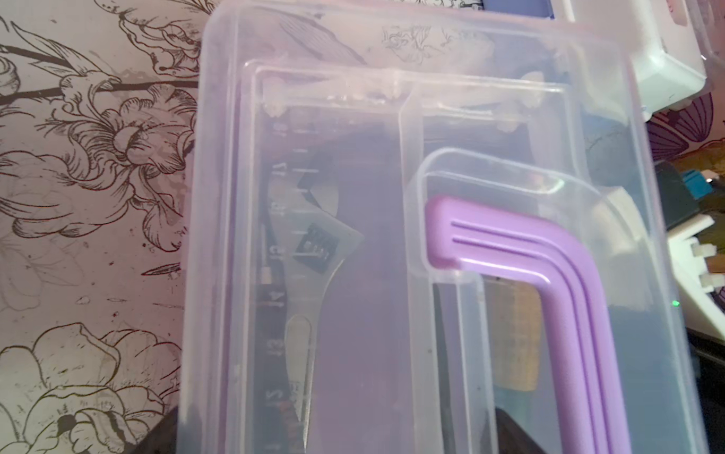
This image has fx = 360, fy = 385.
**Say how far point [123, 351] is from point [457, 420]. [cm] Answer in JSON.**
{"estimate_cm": 15.5}

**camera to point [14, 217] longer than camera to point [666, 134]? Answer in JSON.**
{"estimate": false}

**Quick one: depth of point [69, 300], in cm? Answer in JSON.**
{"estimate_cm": 15.4}

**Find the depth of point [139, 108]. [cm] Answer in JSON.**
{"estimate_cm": 18.5}

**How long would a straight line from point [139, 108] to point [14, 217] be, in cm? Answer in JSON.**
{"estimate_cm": 7.5}

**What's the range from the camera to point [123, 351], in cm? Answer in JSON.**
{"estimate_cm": 16.3}

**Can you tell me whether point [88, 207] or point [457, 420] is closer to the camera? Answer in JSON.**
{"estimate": "point [457, 420]"}

